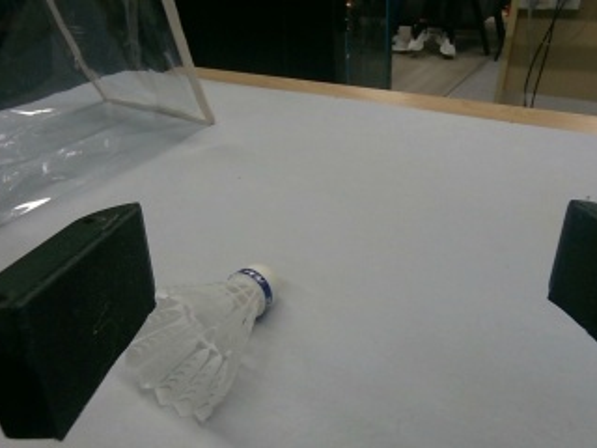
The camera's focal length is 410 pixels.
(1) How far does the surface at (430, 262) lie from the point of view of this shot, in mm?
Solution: 245 millimetres
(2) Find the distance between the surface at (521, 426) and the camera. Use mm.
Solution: 161 millimetres
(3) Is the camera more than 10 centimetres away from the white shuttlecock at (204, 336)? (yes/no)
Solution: yes
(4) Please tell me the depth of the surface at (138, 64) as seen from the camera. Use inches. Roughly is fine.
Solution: 18 inches
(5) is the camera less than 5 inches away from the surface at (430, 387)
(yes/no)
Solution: no
